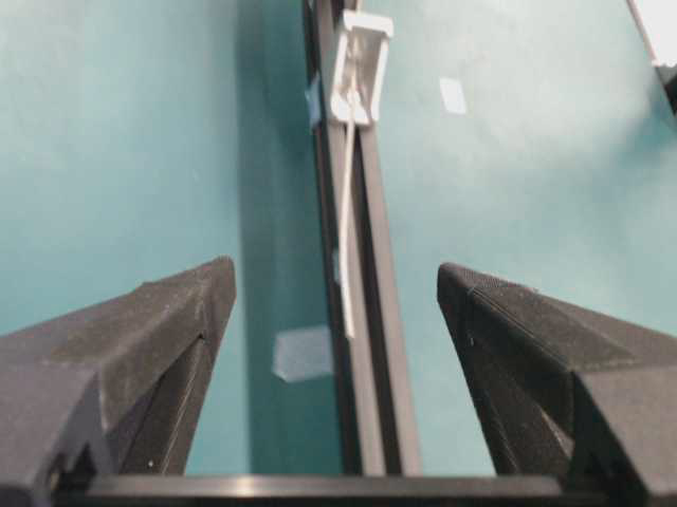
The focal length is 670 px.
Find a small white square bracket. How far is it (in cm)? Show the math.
Position in the image: (363, 34)
Edge pixels: (330, 63), (384, 72)
Span in pixels = sqrt((384 - 330)**2 + (72 - 63)**2) = 55 px
Real span ~ 2.1 cm
Distance = focal length * real span / span in pixels = 670 * 2.1 / 55 = 25.6 cm
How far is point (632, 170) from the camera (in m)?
0.346
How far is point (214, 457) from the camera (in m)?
0.226
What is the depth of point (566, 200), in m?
0.324
